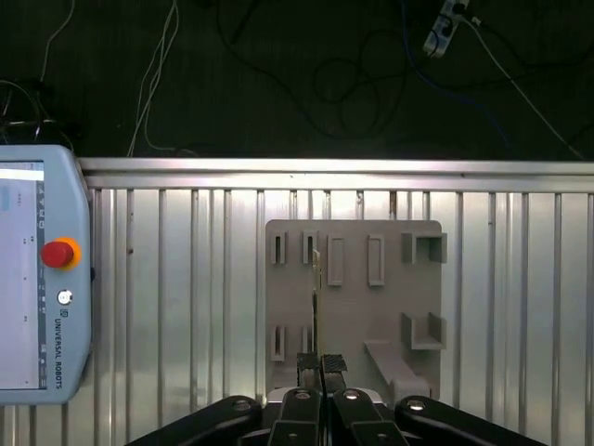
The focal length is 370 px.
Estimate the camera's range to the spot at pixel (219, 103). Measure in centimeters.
About 127.5 centimeters.
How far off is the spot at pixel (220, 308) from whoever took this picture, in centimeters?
About 44.4 centimeters.
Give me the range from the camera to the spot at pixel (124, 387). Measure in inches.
About 17.5 inches.
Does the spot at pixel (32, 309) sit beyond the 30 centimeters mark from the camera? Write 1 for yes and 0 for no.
1
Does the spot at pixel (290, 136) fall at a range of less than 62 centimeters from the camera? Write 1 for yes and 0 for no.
0
